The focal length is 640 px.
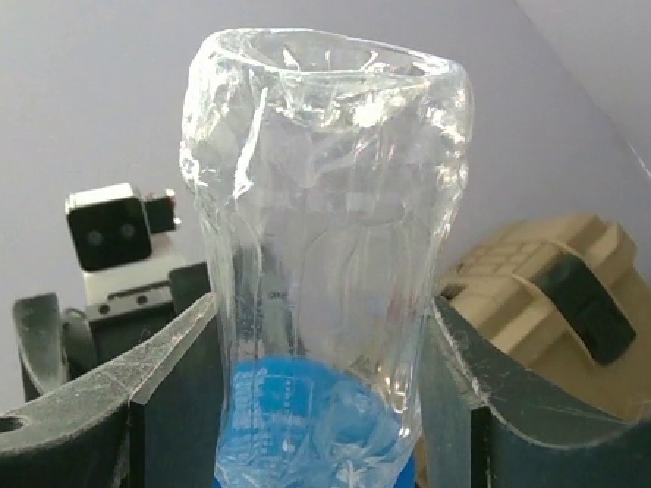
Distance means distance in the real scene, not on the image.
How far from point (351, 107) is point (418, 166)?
0.050ft

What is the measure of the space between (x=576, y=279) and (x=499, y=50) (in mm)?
409

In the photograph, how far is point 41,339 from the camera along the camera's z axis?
31.4 cm

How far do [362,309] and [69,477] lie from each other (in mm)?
62

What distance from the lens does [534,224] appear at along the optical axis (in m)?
0.717

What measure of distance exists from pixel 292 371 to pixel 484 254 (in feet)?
2.199

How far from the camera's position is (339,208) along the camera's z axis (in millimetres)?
108

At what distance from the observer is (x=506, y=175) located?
2.842 ft

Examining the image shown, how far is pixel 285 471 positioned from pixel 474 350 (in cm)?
4.1

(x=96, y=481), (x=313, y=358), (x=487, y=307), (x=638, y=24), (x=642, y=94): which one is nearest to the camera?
(x=96, y=481)

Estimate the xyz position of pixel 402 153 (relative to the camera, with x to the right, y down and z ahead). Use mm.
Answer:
(13, -16, 109)

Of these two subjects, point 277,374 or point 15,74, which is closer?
point 277,374

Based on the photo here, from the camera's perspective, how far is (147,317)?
1.160ft

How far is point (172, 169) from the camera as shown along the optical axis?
2.571 ft

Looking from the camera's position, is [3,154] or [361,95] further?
[3,154]

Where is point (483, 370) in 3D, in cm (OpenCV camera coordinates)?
(2.4, 1.9, 9.6)

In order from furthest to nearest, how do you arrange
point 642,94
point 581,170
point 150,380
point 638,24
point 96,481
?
point 581,170
point 642,94
point 638,24
point 150,380
point 96,481

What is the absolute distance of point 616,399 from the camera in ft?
2.058

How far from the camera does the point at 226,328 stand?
12.3cm

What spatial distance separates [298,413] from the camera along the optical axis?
4.51 inches

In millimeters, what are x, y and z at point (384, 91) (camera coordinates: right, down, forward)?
(10, -26, 109)

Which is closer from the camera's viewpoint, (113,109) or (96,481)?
(96,481)
